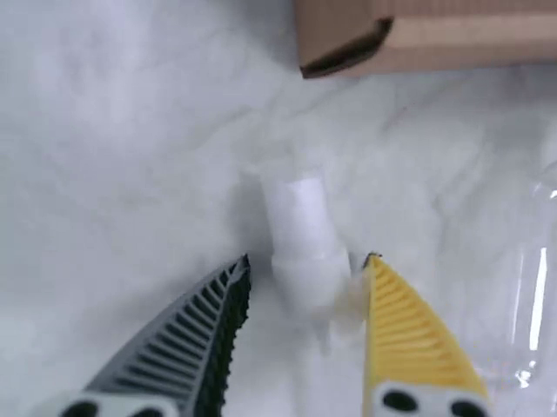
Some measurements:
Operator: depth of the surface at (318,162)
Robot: around 13.6 cm
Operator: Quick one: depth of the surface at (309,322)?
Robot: around 13.1 cm
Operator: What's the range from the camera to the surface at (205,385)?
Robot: around 8.6 cm
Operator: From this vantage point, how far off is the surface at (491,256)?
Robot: around 15.4 cm
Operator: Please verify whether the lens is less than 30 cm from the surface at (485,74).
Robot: yep
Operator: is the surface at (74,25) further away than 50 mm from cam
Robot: yep
